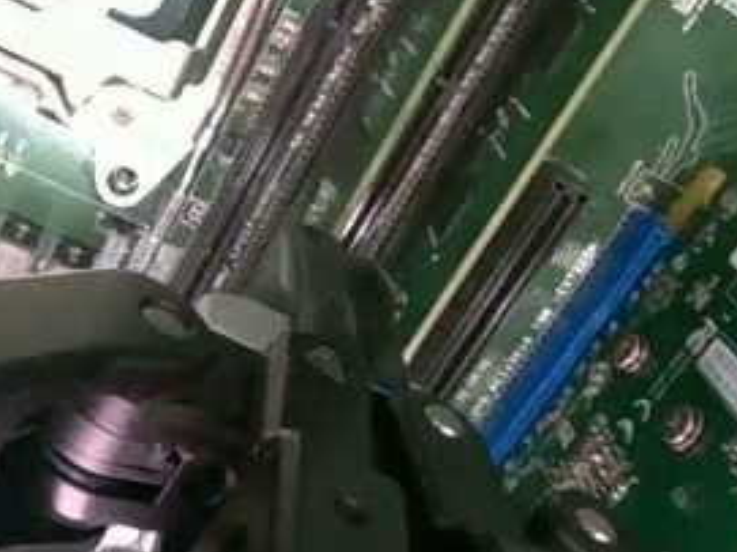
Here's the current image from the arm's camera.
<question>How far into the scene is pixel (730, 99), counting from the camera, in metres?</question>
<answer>Depth: 0.193 m.</answer>
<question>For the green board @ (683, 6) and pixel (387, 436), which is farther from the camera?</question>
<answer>It would be the green board @ (683, 6).</answer>
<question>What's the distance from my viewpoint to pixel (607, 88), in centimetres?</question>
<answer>It's roughly 19.0 cm from the lens.</answer>
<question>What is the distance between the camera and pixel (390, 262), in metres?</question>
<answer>Roughly 0.197 m from the viewpoint.</answer>
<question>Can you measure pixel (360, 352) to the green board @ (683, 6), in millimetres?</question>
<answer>Straight line: 89 mm.</answer>
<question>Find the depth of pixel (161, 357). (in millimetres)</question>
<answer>Depth: 110 mm.</answer>
